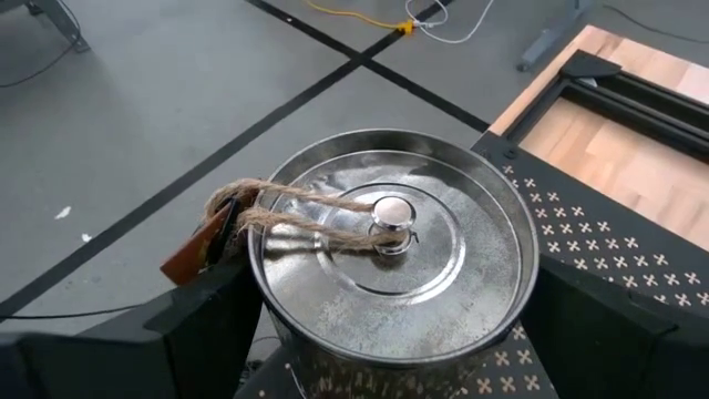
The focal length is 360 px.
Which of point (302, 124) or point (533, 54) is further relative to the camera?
point (533, 54)

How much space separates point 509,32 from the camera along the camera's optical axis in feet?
6.641

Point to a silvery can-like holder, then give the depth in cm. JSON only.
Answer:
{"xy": [394, 261], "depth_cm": 9.5}

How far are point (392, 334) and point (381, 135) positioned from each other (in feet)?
0.221

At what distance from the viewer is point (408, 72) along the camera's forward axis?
183.8 cm

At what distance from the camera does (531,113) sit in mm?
440

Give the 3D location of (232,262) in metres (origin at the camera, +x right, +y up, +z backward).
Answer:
(-0.032, -0.015, -0.091)

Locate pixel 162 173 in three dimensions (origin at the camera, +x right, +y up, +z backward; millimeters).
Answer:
(-813, 123, -1487)

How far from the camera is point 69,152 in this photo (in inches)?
61.11

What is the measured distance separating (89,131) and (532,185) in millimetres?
1956

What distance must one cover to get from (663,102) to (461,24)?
1.872 m

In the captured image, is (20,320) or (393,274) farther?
(20,320)

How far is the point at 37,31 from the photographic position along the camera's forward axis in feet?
6.648

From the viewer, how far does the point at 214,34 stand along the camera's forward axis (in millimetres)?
2017

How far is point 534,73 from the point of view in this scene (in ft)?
5.990

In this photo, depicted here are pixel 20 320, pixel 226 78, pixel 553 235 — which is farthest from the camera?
pixel 226 78

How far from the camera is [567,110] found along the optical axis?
458mm

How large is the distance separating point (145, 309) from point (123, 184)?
166.8cm
